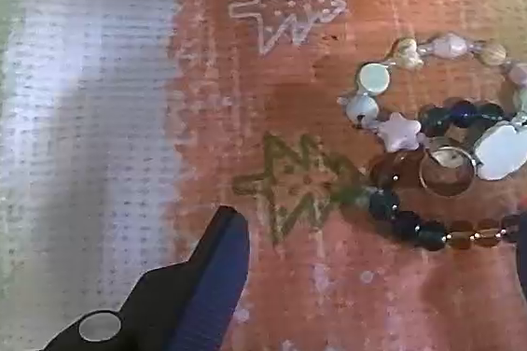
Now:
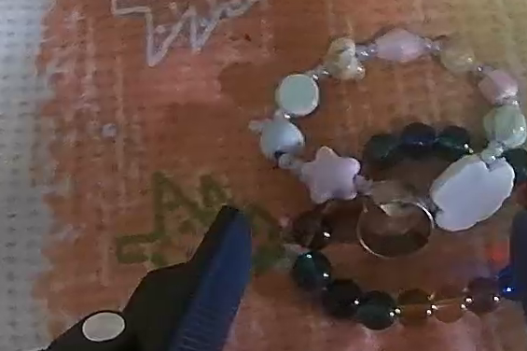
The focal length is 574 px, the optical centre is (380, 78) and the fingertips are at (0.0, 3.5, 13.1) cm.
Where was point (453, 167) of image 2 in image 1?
[490, 130]
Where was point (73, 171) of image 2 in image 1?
[198, 129]
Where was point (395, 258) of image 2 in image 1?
[446, 197]
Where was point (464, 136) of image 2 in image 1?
[498, 111]
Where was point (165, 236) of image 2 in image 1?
[272, 176]
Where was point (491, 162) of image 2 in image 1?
[518, 127]
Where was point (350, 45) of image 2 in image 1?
[412, 44]
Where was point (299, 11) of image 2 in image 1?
[374, 19]
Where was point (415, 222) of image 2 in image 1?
[461, 172]
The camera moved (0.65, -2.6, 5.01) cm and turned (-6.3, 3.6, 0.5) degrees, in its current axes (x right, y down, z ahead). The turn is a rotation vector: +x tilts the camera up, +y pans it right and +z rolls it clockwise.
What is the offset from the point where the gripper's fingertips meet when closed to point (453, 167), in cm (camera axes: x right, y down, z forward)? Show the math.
Same point in image 1: (490, 130)
Lens distortion: small
Without the rotation = (490, 130) rotated by (6.3, -3.6, -0.5) degrees = (453, 66)
Shift in y = 66 - 167 = -101 px
Pixels from centre = 66 - 78 = -12 px
Depth = (focal length × move down - pixels from centre × move ahead) / shift = (574 × (-2.6) - (-12) × 5.01) / (-101) = (-1492.4 - (-60.12)) / (-101) = -1432.28 / (-101) = 14.2 cm
Right of the camera = (x - centre x) × depth / focal length = (453 - 380) × 14.2 / 574 = 1.8 cm
Down from the camera = (y - centre y) × depth / focal length = (167 - 78) × 14.2 / 574 = 2.2 cm
From the fingertips = (right, down, depth) - fingertips = (1.8, 2.2, 14.2) - (0.0, 3.5, 13.1) = (1.8, -1.3, 1.1) cm
Is that point where the fingertips would close? maybe
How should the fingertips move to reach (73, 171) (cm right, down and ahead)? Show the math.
Same point in image 1: (198, 129)
Lens distortion: too large to triangulate
Depth by eye ≈ 12.7 cm
Right of the camera ≈ -7.7 cm
Down from the camera ≈ 2.3 cm
From the fingertips = (right, down, depth) - fingertips = (-7.7, 2.3, 12.7) - (0.0, 3.5, 13.1) = (-7.7, -1.2, -0.4) cm
Is that point where the fingertips would close? no
